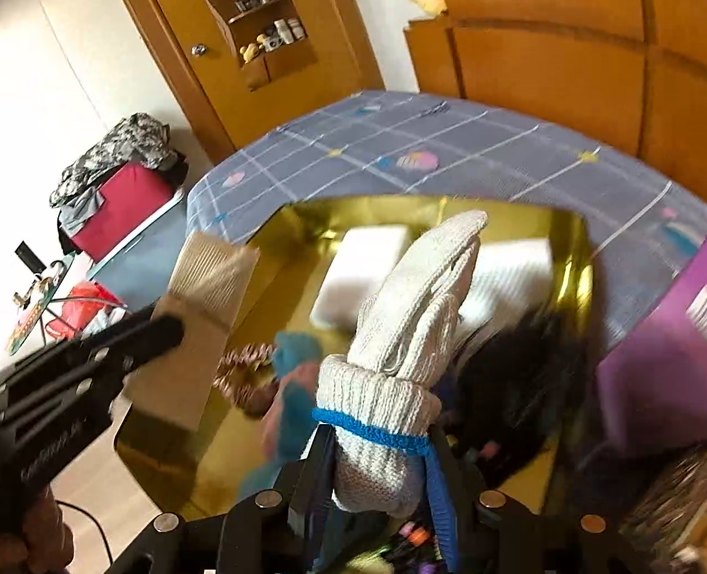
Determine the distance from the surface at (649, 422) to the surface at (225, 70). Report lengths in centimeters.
192.6 centimeters
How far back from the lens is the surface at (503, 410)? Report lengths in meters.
0.146 meters
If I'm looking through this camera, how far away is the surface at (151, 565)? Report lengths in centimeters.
4.4 centimeters
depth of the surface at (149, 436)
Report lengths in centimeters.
22.0 centimeters
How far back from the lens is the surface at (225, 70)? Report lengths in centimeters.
140.6 centimeters
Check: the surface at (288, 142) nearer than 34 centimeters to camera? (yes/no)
no
